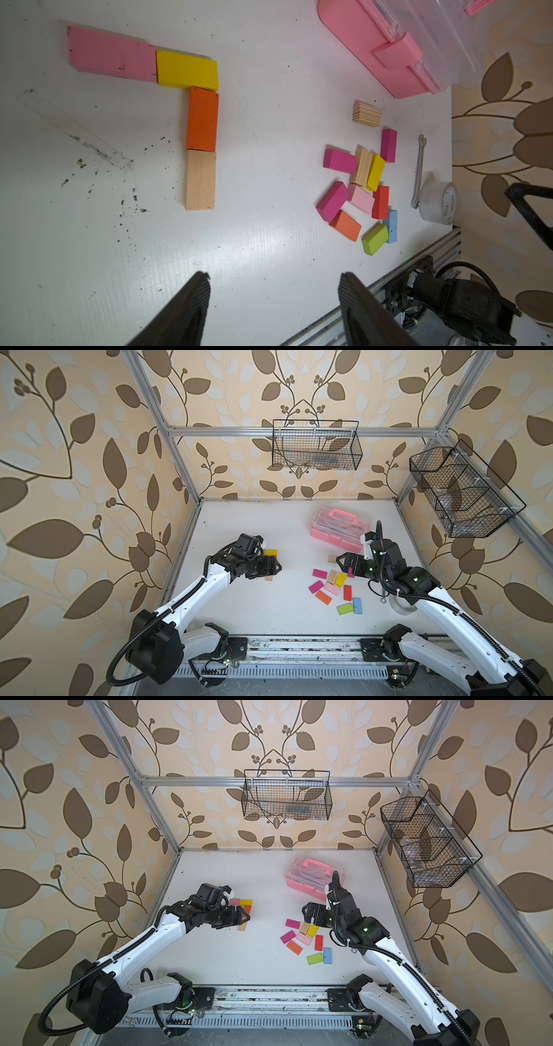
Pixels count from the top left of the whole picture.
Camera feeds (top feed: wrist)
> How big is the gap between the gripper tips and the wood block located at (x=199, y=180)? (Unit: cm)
14.1
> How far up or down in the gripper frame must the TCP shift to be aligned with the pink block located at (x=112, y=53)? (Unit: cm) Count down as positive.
-9.8
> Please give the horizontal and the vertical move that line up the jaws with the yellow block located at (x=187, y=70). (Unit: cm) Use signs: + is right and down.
-8.9, -8.6
